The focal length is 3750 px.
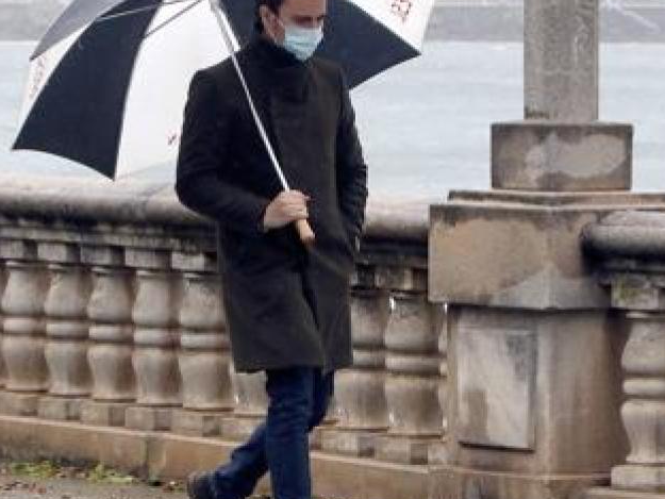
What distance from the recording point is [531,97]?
37.4 feet

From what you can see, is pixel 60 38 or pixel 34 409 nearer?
pixel 60 38

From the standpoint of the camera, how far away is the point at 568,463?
37.0ft

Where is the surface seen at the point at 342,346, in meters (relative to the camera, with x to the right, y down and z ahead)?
(0.03, 0.27, 10.27)

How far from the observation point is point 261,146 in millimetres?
10192

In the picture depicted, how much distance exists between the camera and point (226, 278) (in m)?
10.3

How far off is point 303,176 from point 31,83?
1595 mm

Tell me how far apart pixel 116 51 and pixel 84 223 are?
5.92 ft

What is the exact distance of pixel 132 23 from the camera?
444 inches

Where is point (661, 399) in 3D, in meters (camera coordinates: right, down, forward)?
(0.98, 0.45, 11.23)

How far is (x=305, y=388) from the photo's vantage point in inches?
400

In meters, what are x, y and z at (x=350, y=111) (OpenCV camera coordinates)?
(0.05, -0.38, 10.34)

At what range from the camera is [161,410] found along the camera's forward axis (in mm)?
12831

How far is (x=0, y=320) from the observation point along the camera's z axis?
13601mm

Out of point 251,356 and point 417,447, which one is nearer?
point 251,356

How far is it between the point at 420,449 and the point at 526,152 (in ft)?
3.73

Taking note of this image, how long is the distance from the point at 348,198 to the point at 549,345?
1.11 metres

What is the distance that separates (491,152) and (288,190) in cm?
156

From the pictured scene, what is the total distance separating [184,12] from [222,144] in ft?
3.86

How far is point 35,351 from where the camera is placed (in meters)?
13.4

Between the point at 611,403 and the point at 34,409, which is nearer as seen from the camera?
the point at 611,403
